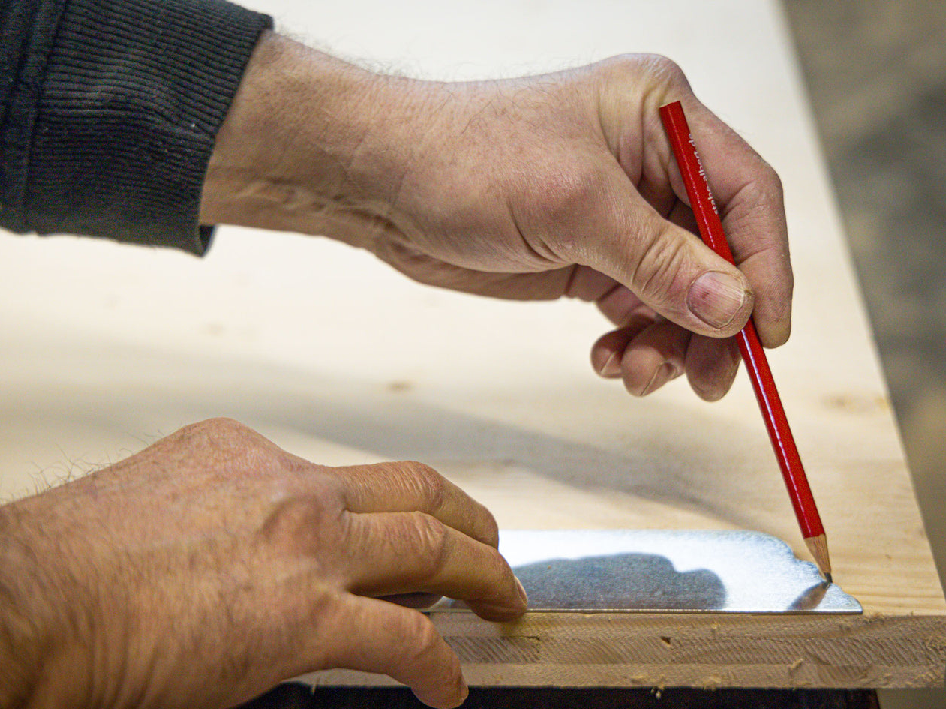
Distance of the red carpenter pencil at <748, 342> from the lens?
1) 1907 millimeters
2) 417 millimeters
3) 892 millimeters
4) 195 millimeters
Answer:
2) 417 millimeters
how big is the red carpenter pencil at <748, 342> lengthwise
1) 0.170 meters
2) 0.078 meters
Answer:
1) 0.170 meters
